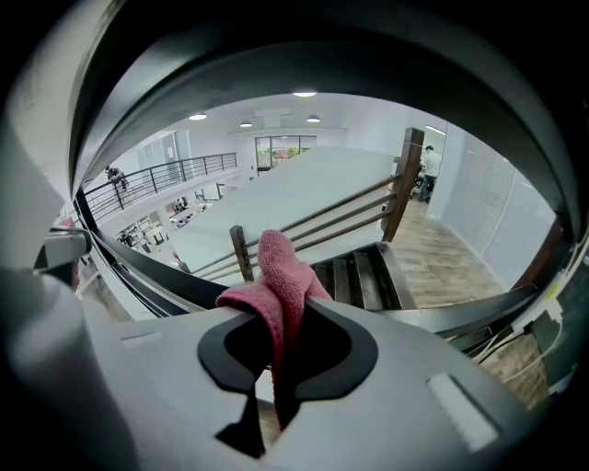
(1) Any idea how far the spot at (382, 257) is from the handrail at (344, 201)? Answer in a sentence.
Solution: They're about 0.64 metres apart.
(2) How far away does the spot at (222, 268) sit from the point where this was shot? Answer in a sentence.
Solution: It's 2.26 metres away.
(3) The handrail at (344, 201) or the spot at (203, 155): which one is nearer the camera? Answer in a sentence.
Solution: The closer one is the handrail at (344, 201).
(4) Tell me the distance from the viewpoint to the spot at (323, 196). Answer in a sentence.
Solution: It's about 1.37 metres away.
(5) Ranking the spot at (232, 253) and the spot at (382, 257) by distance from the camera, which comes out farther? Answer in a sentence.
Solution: The spot at (232, 253), it's more distant.
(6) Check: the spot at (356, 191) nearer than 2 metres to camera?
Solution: Yes
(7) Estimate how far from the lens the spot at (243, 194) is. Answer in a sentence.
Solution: The spot at (243, 194) sits about 1.57 metres away.
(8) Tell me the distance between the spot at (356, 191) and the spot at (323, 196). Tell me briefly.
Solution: Somewhere around 0.33 metres.
